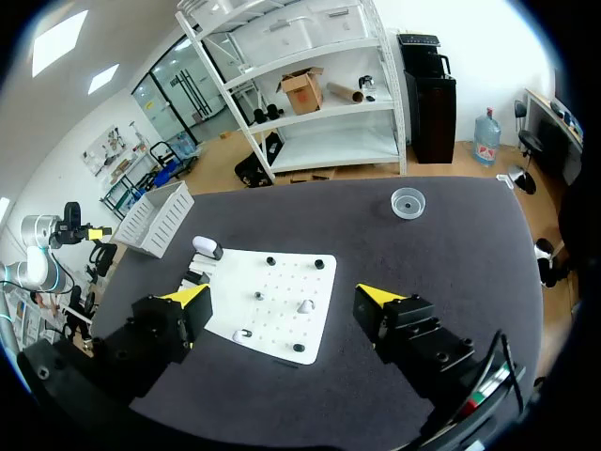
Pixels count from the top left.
<question>Give the depth of pixel (x=215, y=258) relative to the camera.</question>
<answer>It's about 0.360 metres away.</answer>
<question>Pixel (x=422, y=111) and pixel (x=219, y=70): which one is nearer to the camera?</question>
<answer>That would be pixel (x=422, y=111).</answer>
<question>Which has the larger distance to the camera, pixel (x=356, y=59) or pixel (x=196, y=365)?</question>
<answer>Pixel (x=356, y=59) sits farther back.</answer>
<question>Give me the range from the camera to pixel (x=320, y=98).</question>
<answer>1.190 metres.</answer>
<question>Roughly how far is pixel (x=356, y=59) from pixel (x=422, y=111) in the actual scene?</question>
<answer>Around 0.642 metres.</answer>
